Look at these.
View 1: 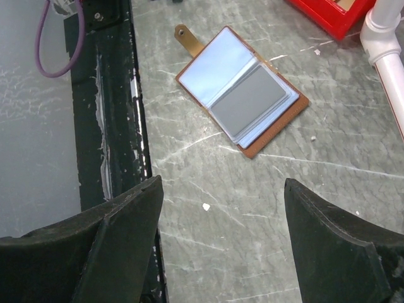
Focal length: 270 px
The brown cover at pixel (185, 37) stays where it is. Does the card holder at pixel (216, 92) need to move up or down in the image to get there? up
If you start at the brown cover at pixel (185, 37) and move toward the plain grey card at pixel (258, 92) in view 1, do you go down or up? down
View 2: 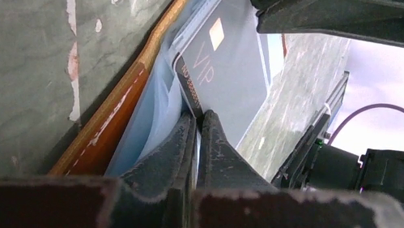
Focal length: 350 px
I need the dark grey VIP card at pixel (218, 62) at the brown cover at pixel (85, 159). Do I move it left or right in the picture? left
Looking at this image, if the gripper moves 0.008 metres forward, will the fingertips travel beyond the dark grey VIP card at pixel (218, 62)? no
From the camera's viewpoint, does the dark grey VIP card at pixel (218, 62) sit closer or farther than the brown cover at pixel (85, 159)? farther
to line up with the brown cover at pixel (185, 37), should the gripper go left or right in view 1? left
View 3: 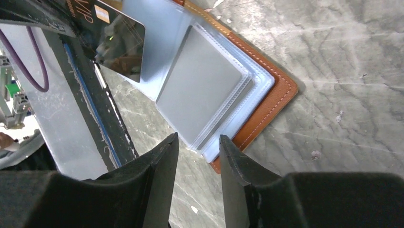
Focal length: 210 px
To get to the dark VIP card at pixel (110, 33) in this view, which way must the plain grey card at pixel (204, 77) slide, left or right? left
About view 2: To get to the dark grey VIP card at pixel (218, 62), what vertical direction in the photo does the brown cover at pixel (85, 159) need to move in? up
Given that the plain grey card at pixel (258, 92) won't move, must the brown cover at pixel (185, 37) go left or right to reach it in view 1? right
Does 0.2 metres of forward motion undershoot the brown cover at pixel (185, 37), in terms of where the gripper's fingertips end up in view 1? yes
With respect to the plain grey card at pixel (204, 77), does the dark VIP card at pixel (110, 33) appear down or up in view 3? up
